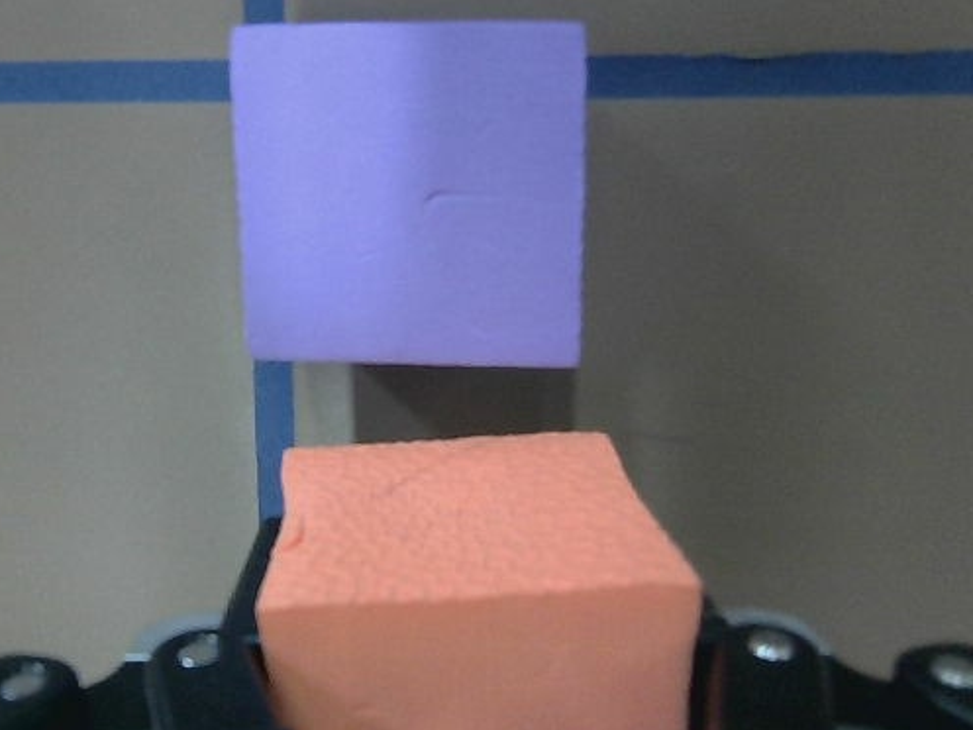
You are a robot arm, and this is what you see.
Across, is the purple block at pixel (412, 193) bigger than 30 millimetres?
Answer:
yes
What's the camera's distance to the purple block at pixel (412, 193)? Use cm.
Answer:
It's roughly 16.0 centimetres from the lens.
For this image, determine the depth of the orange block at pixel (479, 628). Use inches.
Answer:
Looks like 4.5 inches.
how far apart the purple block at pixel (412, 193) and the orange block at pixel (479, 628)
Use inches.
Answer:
About 3.0 inches apart.
